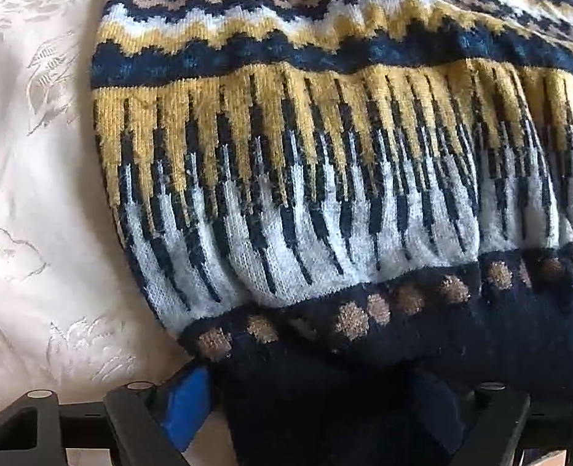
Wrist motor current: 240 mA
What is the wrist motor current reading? The wrist motor current is 240 mA.
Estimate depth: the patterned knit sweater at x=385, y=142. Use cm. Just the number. 16.3
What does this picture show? A patterned knit garment in navy, mustard yellow, pale grey and brown lies on a pale surface, with dark gripper parts at the bottom edge.
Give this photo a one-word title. Knitwear
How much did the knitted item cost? Can't tell from the photo.
